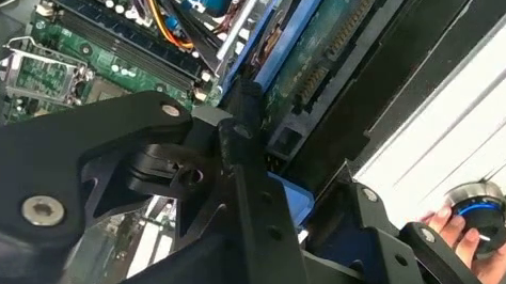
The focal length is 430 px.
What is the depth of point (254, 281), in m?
0.07
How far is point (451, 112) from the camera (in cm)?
42.2
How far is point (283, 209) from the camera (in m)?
0.09
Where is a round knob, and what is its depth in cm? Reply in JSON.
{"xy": [479, 211], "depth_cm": 44.4}
